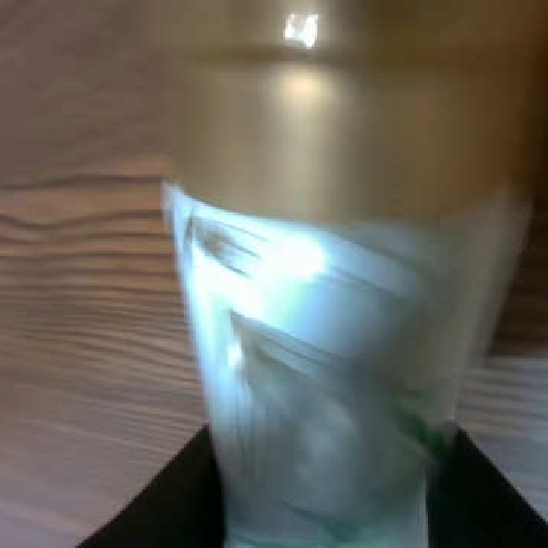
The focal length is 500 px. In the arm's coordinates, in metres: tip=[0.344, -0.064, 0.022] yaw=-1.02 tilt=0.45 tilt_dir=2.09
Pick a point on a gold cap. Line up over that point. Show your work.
Gold cap: pixel (356, 101)
Going straight down, the gripper lands at: (367, 373)
Gap right in the image ≈ 0.004 m
Gap up in the image ≈ 0.063 m
Image right, in the arm's axes = (cos(yaw), sin(yaw)) = (cos(-1.02), sin(-1.02)) = (0.523, -0.852)
Image up, in the arm's axes = (-sin(yaw), cos(yaw)) = (0.852, 0.523)
Move = gap right × image right + gap up × image up = 0.004 × (0.523, -0.852) + 0.063 × (0.852, 0.523) = (0.056, 0.030) m
Goal = tip + move = (0.344, -0.064) + (0.056, 0.030) = (0.400, -0.034) m
Distance to move = √(0.056² + 0.030²) = 0.064 m
Lined up already (within 0.02 m)? 0.064 ≥ 0.02, so no
